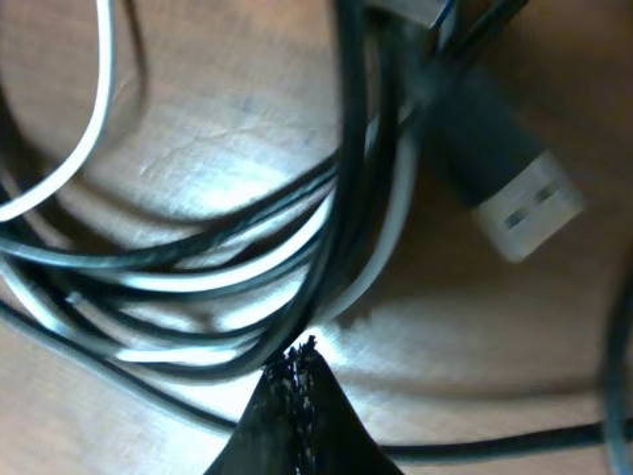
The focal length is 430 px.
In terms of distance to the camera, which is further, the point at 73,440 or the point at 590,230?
the point at 73,440

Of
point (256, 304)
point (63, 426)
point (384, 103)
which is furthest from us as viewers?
point (63, 426)

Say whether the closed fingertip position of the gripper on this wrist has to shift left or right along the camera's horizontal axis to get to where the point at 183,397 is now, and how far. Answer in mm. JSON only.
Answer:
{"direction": "left", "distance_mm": 33}

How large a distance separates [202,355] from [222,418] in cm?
2.6

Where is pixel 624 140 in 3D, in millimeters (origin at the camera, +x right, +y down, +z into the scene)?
(59, -19, 86)

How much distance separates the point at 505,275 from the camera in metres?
0.10

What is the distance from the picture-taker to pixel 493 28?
8.2 cm

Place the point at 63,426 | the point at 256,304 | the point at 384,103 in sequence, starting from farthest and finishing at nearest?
1. the point at 63,426
2. the point at 256,304
3. the point at 384,103

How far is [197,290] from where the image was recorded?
10.9cm

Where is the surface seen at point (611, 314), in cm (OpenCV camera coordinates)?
(6.4, 1.7, 9.8)

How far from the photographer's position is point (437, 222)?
9.8 cm

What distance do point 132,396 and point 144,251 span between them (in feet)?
0.19

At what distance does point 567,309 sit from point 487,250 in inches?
0.89

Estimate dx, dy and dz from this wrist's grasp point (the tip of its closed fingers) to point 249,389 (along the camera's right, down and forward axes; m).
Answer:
(-0.012, 0.010, 0.028)

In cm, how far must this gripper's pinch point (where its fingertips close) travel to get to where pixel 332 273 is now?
2.9

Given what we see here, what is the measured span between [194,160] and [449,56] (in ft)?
0.20

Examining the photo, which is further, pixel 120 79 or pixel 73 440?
pixel 73 440

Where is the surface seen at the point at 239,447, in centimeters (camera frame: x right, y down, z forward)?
(-1.1, 3.1, 6.2)

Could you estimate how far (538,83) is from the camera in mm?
85

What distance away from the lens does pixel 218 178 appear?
0.336 feet

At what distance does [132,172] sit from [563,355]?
113 mm

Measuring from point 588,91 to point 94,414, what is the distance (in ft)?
0.53

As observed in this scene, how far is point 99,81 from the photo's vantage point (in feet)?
0.31

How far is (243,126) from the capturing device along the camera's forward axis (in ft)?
0.32

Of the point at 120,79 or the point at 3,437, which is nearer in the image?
the point at 120,79

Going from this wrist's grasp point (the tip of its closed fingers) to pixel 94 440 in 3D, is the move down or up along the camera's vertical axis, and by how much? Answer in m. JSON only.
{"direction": "down", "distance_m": 0.036}

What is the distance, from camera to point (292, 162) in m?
0.10
